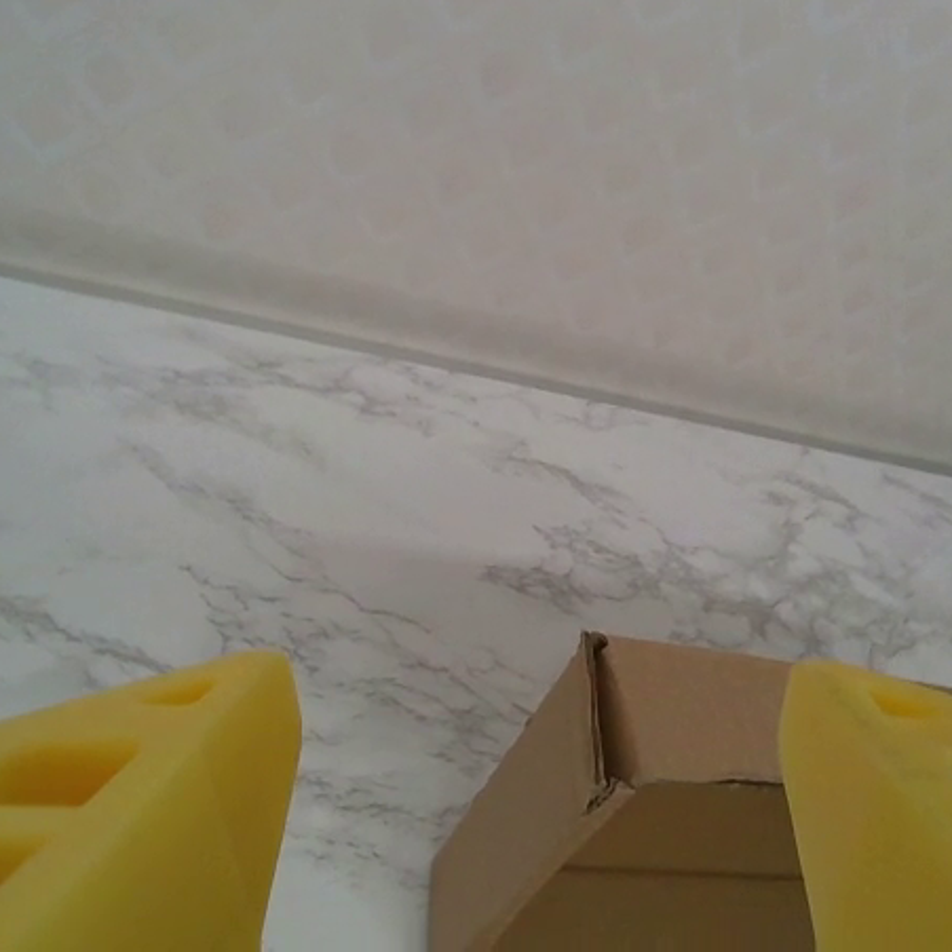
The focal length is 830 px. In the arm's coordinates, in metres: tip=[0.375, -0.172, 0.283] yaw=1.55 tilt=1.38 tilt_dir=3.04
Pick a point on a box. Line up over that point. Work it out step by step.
Box: at (596, 777)
Spot straight below the gripper: below the picture
Offset right in the picture ~ 0.065 m
Offset up in the picture ~ 0.056 m
Picture right, in the arm's axes = (cos(yaw), sin(yaw)) = (cos(1.55), sin(1.55)) = (0.021, 1.000)
Picture up, in the arm's axes = (-sin(yaw), cos(yaw)) = (-1.000, 0.021)
Move = offset right * picture right + offset up * picture up = 0.065 * (0.021, 1.000) + 0.056 * (-1.000, 0.021) = (-0.055, 0.066) m
Goal = tip + move = (0.375, -0.172) + (-0.055, 0.066) = (0.320, -0.106) m
Length of the move = sqrt((-0.055)**2 + 0.066**2) = 0.086 m
Lined up already (within 0.02 m)? 0.086 >= 0.02, so no
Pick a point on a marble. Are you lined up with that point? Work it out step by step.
Marble: at (119, 492)
Spot straight below the gripper: below the picture
Offset right in the picture ~ -0.115 m
Offset up in the picture ~ 0.230 m
Picture right, in the arm's axes = (cos(yaw), sin(yaw)) = (cos(1.55), sin(1.55)) = (0.021, 1.000)
Picture up, in the arm's axes = (-sin(yaw), cos(yaw)) = (-1.000, 0.021)
Move = offset right * picture right + offset up * picture up = -0.115 * (0.021, 1.000) + 0.230 * (-1.000, 0.021) = (-0.232, -0.110) m
Goal = tip + move = (0.375, -0.172) + (-0.232, -0.110) = (0.143, -0.282) m
Length of the move = sqrt((-0.232)**2 + (-0.110)**2) = 0.257 m
Lined up (within 0.02 m)? 0.257 >= 0.02, so no
